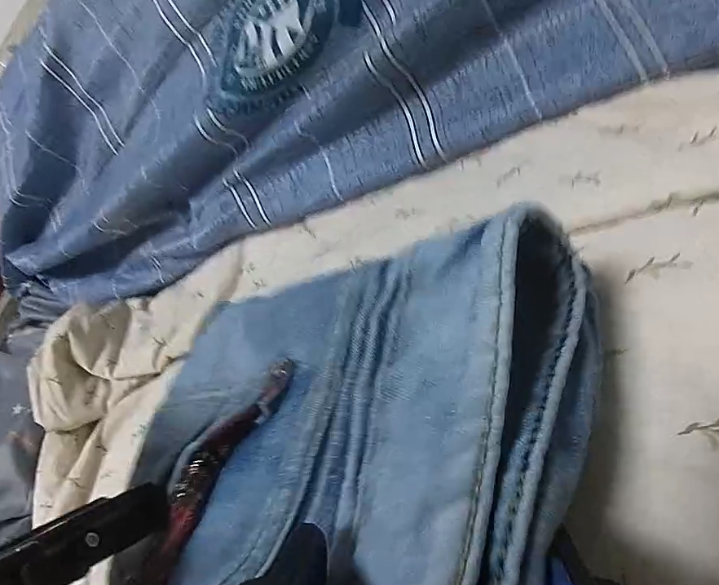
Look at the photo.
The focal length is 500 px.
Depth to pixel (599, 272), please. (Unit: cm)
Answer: 19.0 centimetres.
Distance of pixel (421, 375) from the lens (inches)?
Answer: 5.1 inches.
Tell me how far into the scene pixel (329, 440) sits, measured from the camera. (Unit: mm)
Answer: 140 millimetres.
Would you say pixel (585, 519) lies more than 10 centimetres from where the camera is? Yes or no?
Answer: Yes.
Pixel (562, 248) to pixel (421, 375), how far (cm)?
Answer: 5.8 centimetres.
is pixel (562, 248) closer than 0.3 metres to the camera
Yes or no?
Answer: Yes.
